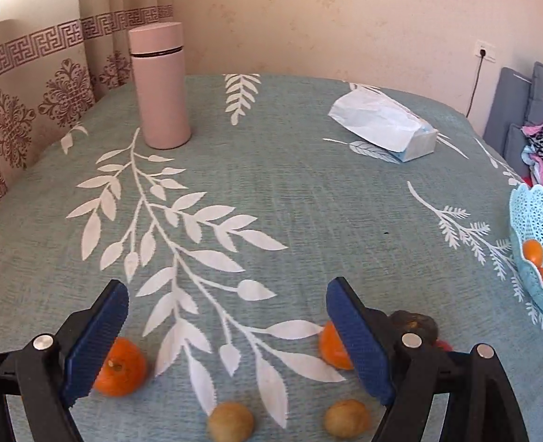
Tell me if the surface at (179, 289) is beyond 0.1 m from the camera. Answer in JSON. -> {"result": true}
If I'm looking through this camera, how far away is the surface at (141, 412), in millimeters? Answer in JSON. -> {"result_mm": 137}
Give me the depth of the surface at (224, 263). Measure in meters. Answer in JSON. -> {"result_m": 0.231}
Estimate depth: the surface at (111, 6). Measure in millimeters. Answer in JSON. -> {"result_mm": 418}
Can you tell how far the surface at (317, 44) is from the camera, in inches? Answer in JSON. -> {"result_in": 40.0}
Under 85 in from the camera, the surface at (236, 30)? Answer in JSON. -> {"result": true}
